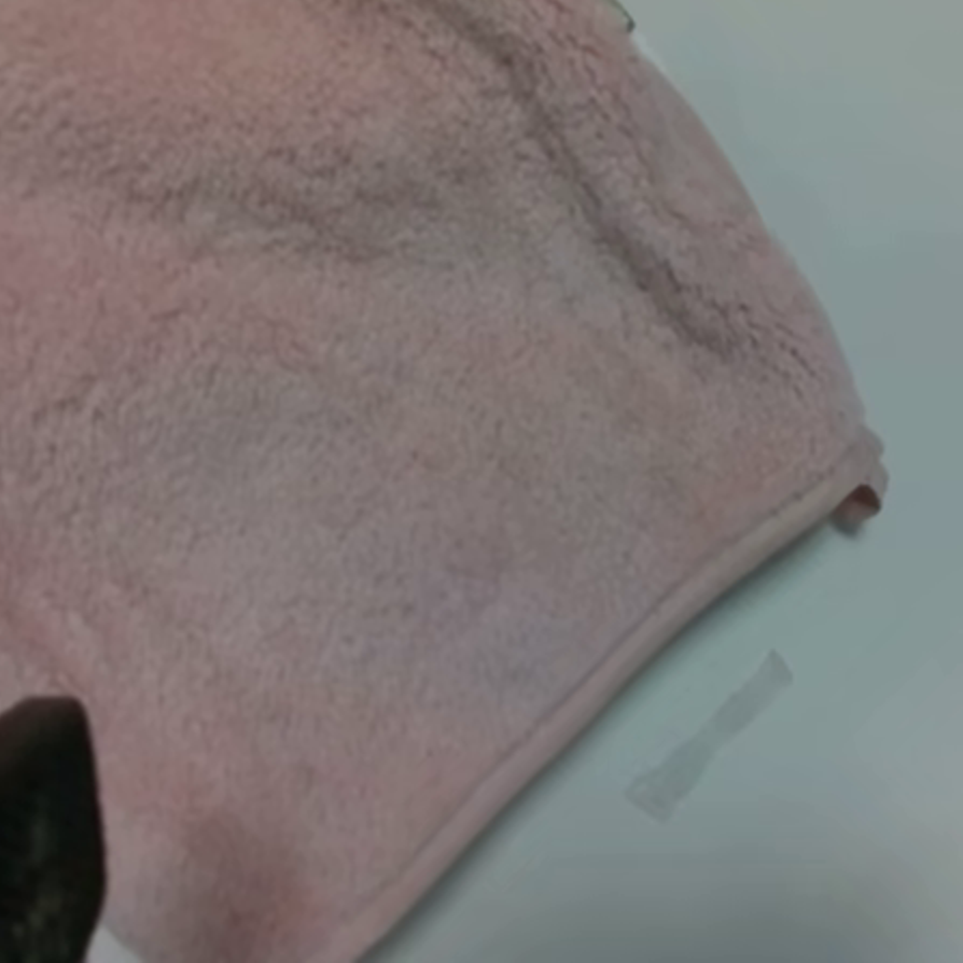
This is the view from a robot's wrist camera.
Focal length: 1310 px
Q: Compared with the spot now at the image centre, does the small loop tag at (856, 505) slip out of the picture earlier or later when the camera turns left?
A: Earlier.
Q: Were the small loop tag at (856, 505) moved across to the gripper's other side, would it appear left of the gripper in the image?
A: Yes.
